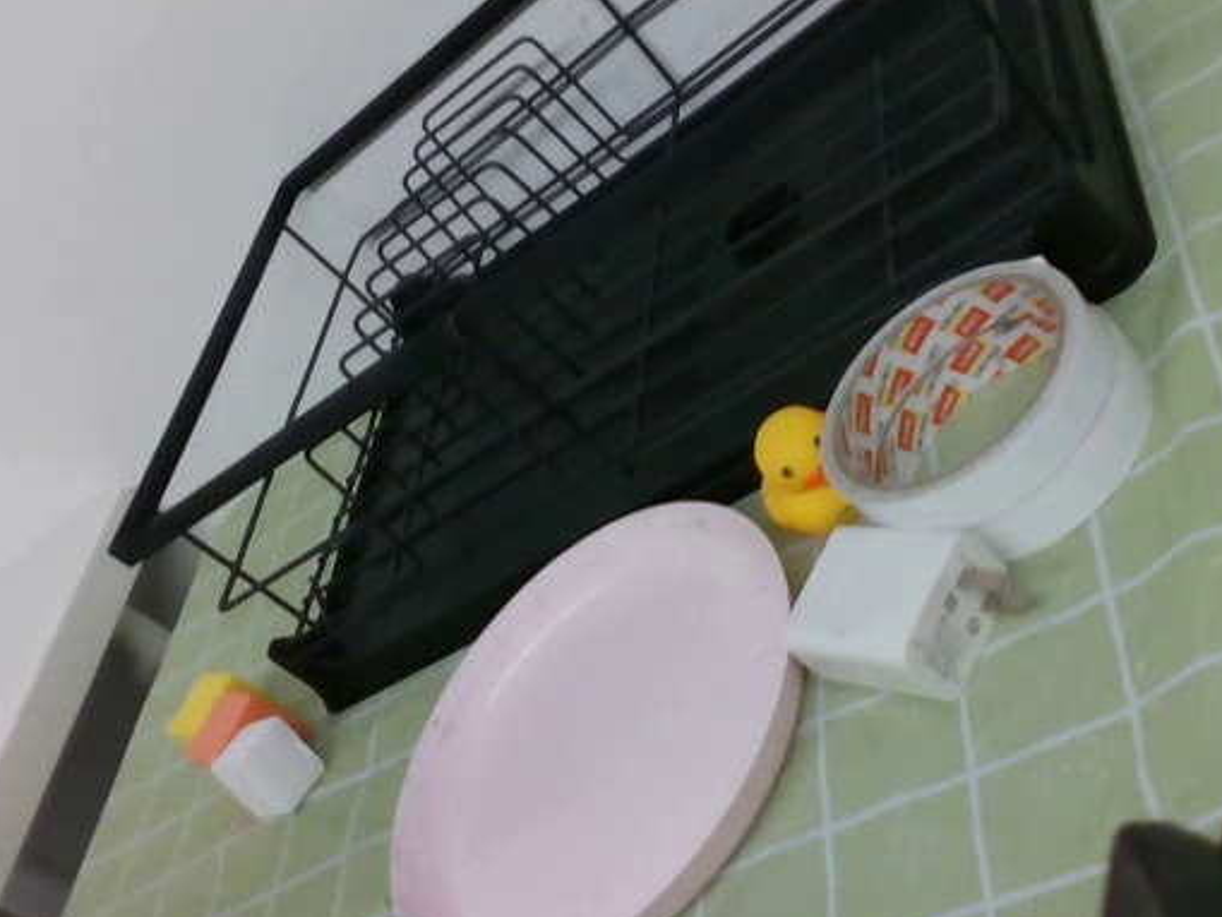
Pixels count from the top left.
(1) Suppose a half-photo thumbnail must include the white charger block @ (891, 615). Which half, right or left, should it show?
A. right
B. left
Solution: A
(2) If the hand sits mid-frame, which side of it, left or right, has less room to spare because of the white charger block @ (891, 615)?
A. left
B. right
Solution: B
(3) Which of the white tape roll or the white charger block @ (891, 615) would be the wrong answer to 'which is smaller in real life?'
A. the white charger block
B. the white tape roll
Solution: B
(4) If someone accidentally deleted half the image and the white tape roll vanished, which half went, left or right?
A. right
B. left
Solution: A
